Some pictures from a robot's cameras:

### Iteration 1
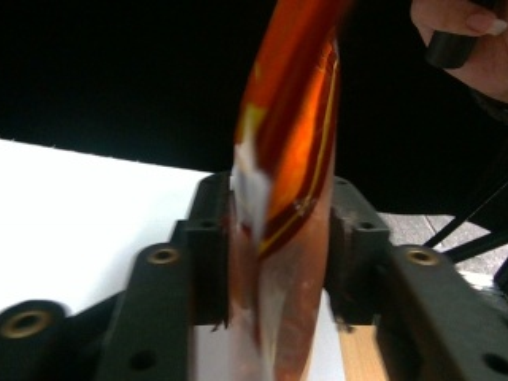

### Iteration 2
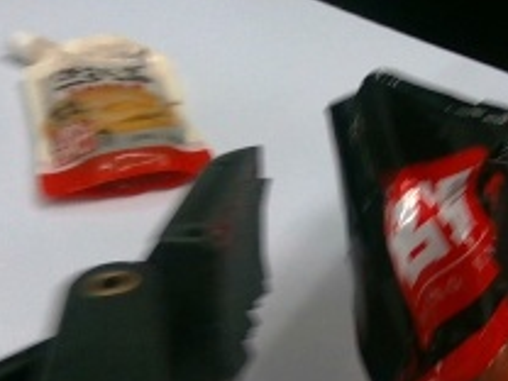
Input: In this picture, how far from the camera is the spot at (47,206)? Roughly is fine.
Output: About 292mm
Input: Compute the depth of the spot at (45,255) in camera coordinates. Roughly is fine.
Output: About 268mm
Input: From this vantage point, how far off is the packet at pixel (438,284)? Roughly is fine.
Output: About 112mm
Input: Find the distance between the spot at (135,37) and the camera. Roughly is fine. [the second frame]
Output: About 437mm
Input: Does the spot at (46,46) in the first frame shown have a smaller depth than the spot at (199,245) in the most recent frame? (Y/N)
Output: N
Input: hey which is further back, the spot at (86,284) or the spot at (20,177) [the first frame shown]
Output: The spot at (20,177)
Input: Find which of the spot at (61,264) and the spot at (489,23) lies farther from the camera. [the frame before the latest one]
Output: The spot at (61,264)
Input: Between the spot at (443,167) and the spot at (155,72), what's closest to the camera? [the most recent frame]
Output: The spot at (443,167)
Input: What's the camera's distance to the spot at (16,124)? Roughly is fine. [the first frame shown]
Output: About 1024mm
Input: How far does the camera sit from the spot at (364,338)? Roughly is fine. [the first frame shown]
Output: About 243mm
